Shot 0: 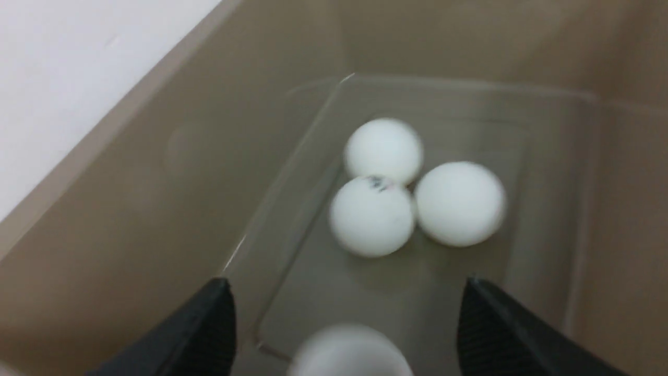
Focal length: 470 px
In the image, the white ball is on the right.
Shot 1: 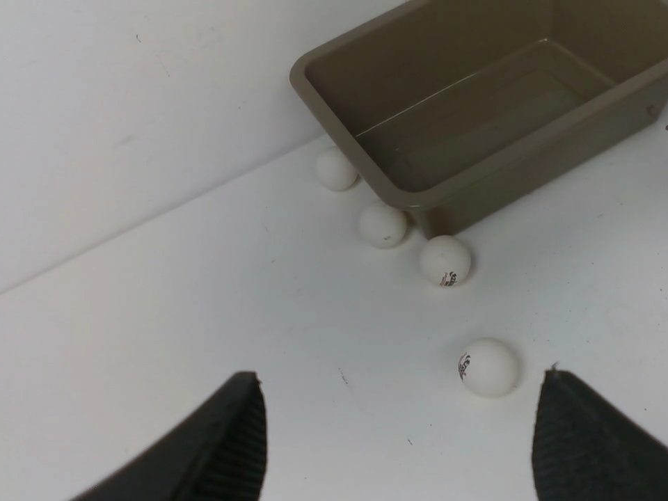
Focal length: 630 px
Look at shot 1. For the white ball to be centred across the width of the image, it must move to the left.
